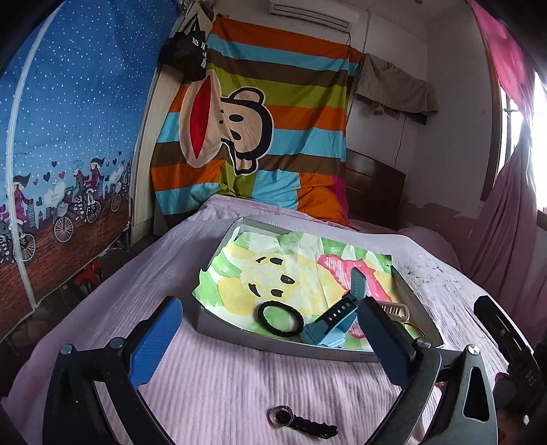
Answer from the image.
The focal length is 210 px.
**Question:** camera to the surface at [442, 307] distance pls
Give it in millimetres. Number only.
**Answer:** 314

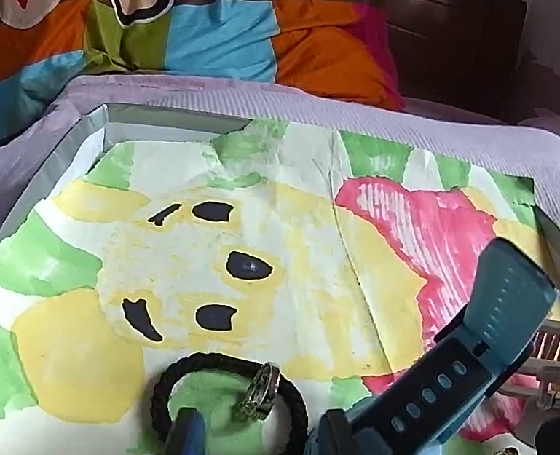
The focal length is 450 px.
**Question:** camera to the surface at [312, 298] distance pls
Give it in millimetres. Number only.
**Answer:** 212

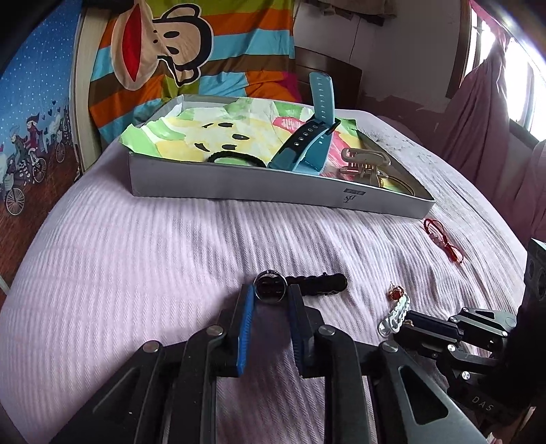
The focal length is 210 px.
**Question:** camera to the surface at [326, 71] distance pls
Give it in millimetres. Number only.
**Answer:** 1213

